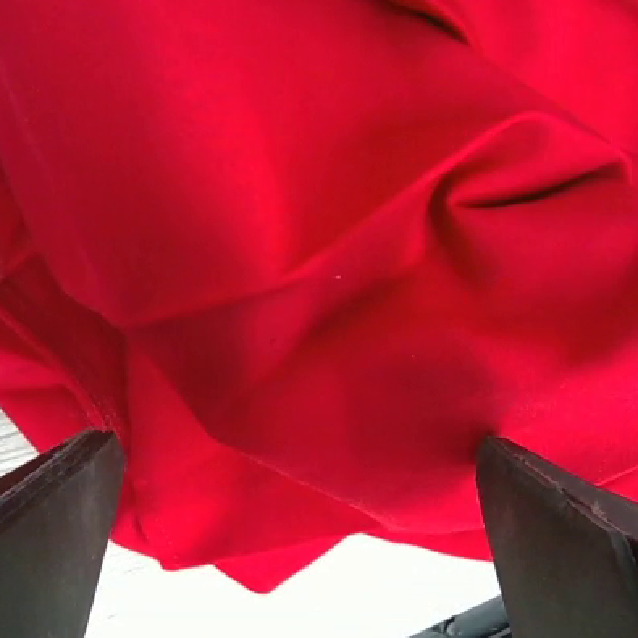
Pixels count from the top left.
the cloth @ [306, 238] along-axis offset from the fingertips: 0.042 m
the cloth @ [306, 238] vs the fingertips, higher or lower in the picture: higher
